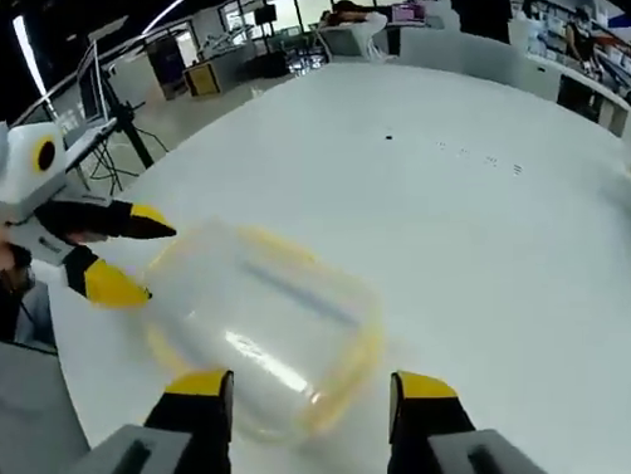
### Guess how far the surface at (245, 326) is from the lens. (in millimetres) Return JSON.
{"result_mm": 224}

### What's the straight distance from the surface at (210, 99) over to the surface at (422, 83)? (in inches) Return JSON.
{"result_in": 171.4}

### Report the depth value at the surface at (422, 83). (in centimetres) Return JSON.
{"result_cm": 61.2}

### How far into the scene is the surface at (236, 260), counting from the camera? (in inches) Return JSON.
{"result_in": 11.0}

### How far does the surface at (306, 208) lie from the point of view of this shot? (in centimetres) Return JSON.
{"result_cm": 31.5}

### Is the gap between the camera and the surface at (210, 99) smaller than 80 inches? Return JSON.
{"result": false}

